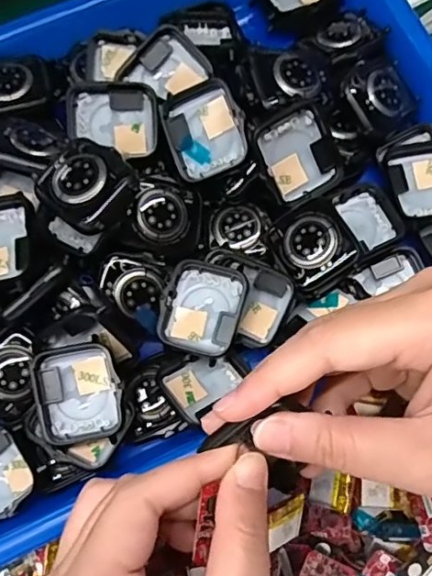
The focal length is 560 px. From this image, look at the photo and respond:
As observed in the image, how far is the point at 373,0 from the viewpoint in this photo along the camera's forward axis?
1.059ft

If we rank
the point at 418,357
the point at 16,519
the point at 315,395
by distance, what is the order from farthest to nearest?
the point at 16,519, the point at 315,395, the point at 418,357

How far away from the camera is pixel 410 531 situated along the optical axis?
232 mm

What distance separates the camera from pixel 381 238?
0.273m

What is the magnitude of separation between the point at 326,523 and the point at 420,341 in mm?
114

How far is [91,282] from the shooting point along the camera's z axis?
25.7 centimetres

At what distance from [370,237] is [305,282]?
4.5cm

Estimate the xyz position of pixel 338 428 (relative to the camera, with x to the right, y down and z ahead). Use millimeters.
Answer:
(40, 46, 174)

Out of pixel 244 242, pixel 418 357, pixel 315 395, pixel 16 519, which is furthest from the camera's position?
pixel 244 242

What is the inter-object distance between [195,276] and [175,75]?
10.6 cm

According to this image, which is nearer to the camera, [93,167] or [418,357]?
[418,357]

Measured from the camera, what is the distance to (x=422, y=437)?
0.168 metres

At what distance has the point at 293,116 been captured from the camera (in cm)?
27.3

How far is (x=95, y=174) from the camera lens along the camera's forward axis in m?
0.251

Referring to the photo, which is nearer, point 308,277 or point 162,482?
point 162,482

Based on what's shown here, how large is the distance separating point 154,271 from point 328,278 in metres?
0.081

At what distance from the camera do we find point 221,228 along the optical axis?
11.15 inches

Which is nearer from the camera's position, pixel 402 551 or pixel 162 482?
pixel 162 482

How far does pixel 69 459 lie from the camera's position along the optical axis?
23.7 cm

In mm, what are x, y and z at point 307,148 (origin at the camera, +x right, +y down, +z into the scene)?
(45, -67, 281)

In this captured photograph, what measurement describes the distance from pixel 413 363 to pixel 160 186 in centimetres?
15.5

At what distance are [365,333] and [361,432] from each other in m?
0.032

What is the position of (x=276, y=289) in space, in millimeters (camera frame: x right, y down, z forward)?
(29, 1, 261)
